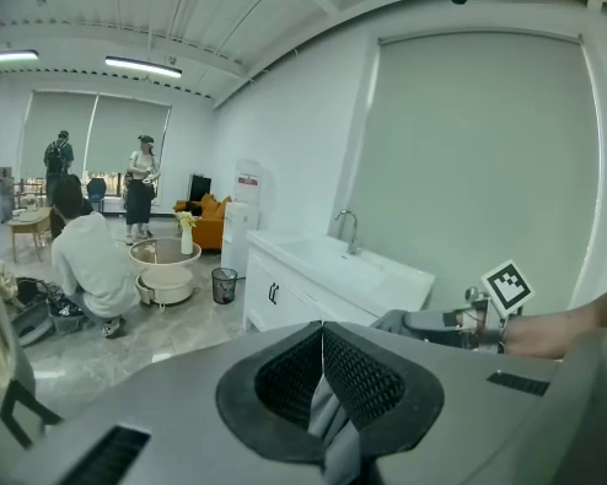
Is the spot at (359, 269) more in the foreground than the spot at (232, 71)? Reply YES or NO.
YES

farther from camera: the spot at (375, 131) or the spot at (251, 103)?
the spot at (251, 103)

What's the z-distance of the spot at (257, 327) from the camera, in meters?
1.26 metres

